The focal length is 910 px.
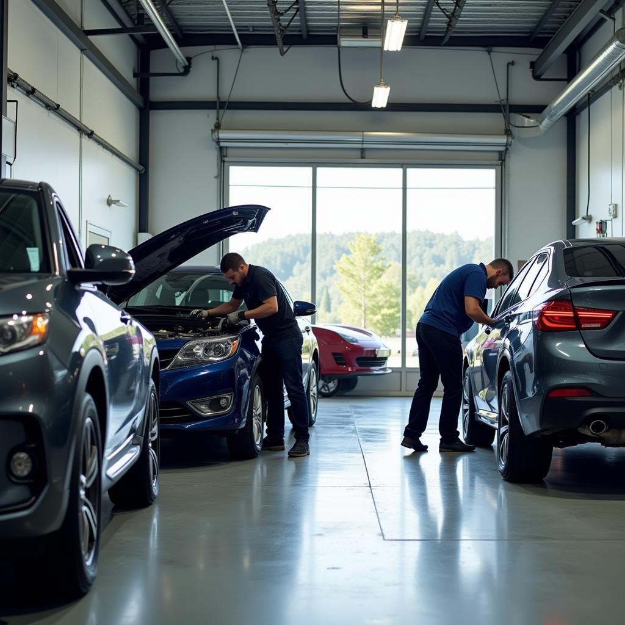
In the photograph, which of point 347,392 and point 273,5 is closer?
point 273,5

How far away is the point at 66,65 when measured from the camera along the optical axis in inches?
455

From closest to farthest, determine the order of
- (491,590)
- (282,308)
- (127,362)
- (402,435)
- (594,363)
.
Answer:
(491,590) → (127,362) → (594,363) → (282,308) → (402,435)

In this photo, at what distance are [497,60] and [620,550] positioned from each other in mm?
13442

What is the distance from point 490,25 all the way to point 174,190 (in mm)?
6187

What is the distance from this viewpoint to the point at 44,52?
10.6 metres

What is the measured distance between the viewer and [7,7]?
25.8ft

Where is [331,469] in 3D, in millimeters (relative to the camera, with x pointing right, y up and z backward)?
(142, -1161, -6727)

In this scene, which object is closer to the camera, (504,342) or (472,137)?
(504,342)

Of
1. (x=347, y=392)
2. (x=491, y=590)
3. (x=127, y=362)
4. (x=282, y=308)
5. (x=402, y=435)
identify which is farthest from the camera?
(x=347, y=392)

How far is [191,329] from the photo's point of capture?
700 centimetres

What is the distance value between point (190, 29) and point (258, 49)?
49.0 inches

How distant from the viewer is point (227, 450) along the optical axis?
774 centimetres

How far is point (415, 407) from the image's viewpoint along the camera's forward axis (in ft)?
25.4

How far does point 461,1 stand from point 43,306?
38.1 feet

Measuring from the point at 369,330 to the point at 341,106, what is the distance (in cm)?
401

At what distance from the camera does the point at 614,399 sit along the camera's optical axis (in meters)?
5.00

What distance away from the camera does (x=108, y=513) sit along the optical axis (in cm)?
498

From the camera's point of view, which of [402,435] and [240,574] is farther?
[402,435]

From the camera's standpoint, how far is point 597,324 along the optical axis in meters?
5.07

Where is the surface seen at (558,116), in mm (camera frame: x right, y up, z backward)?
(4078, 3240, -15086)

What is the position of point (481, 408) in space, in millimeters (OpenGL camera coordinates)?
(1336, -754, -7188)

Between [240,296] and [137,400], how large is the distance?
3.04m
